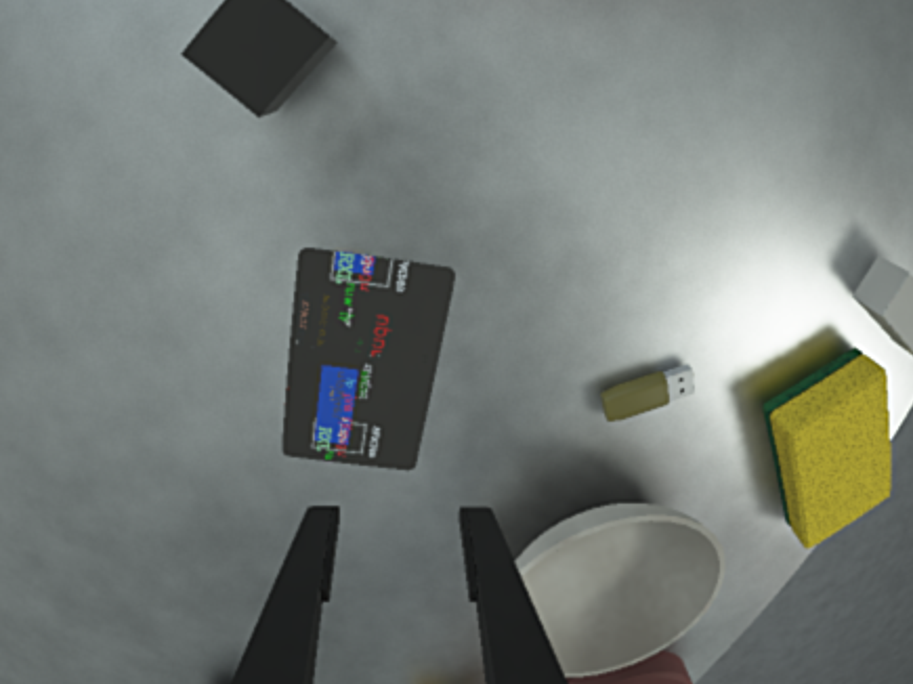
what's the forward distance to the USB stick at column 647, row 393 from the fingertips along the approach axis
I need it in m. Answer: Approximately 0.079 metres.
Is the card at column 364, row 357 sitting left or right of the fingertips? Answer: Left.
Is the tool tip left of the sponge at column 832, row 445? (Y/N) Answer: Y.
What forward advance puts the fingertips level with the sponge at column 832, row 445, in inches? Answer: Approximately 2.6 inches.
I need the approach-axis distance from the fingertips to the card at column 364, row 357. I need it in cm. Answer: Approximately 8.2 centimetres.
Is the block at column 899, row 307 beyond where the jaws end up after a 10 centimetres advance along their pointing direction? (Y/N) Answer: N.
